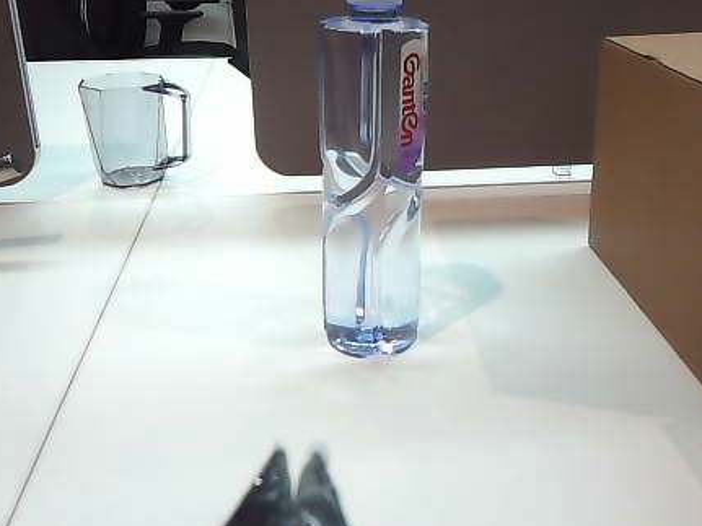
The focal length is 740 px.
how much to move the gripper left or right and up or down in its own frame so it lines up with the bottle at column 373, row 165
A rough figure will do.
right by 0.01m, then down by 0.12m

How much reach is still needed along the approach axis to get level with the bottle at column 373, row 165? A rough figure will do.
0.31m

